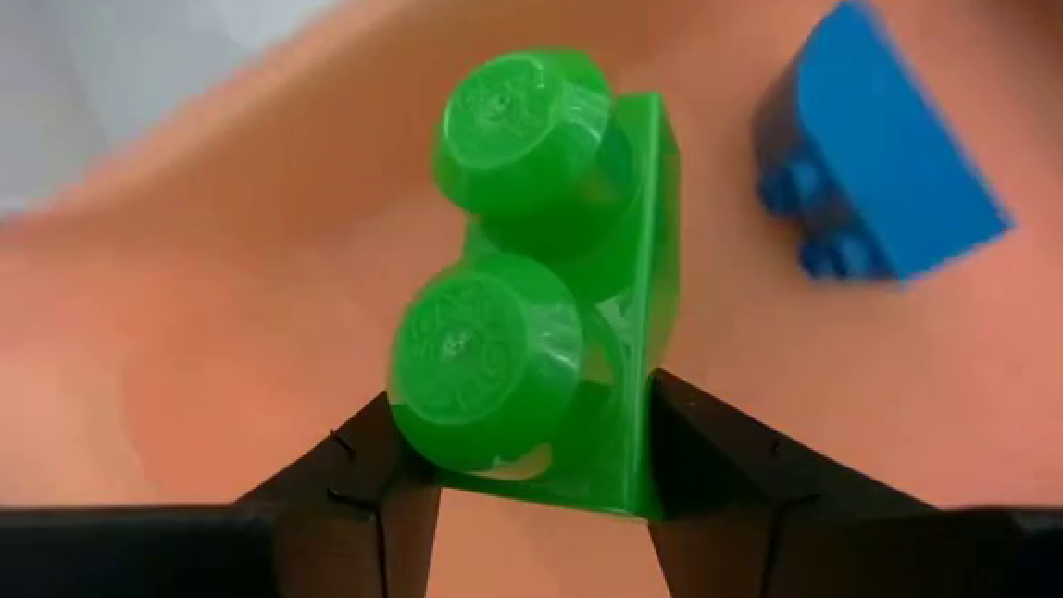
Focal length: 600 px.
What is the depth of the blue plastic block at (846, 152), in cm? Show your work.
Physical size ≈ 4.2 cm
Endpoints: (791, 68), (924, 271)
Apparent size = sqrt((924 - 791)^2 + (271 - 68)^2) = 243 px
Distance from the camera = focal length * physical size / apparent size = 600 * 4.2 / 243 = 10.4 cm
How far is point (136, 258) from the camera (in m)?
0.175
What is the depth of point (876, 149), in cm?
10.3
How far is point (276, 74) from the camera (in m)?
0.163
